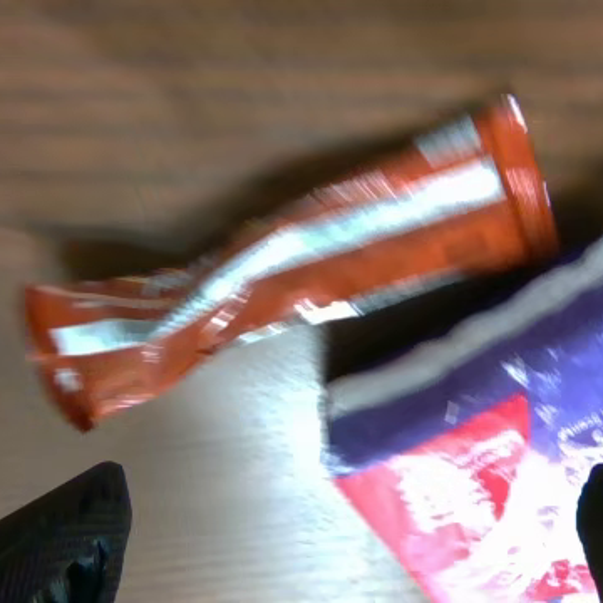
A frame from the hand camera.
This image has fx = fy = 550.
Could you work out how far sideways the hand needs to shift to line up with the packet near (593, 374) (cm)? right by 6.8
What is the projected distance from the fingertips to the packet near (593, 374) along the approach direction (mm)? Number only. 56
